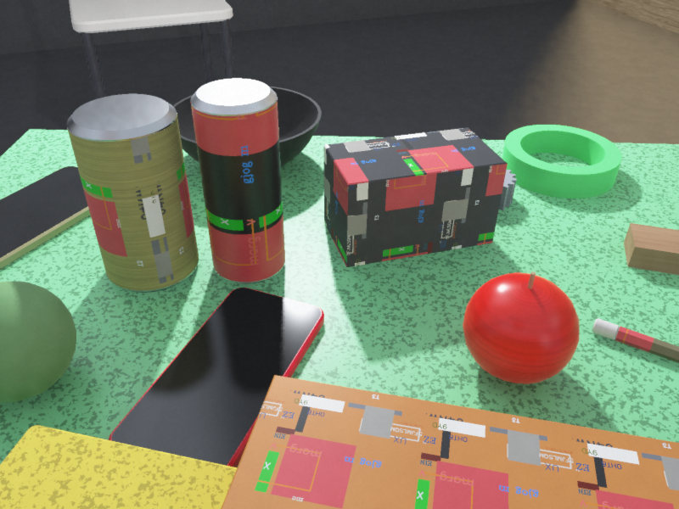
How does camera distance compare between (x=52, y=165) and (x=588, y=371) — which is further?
(x=52, y=165)

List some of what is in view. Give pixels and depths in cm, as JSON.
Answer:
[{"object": "phone", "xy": [222, 378], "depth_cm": 35.4}, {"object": "can", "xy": [241, 177], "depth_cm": 38.4}, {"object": "box", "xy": [411, 194], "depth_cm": 43.3}]

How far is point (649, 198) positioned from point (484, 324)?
0.965 ft

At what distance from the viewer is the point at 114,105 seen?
1.276 feet

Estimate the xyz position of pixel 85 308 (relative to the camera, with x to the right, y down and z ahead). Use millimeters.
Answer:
(-172, 37, 416)

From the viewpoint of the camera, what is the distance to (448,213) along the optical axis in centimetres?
45.3

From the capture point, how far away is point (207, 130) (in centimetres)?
36.9

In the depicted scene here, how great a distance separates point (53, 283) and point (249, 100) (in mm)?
201

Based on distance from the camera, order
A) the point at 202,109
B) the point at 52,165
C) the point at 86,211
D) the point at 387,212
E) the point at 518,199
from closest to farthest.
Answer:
the point at 202,109
the point at 387,212
the point at 86,211
the point at 518,199
the point at 52,165

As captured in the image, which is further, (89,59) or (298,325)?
(89,59)

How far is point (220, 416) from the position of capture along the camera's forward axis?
1.090ft

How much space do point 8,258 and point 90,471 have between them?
241 mm

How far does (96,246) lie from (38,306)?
0.153m

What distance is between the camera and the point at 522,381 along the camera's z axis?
0.345m

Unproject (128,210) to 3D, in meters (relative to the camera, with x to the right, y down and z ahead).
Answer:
(-0.133, -0.027, 0.386)

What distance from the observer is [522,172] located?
0.550m

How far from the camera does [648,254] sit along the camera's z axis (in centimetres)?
45.0

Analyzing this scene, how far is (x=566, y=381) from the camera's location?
0.366 metres
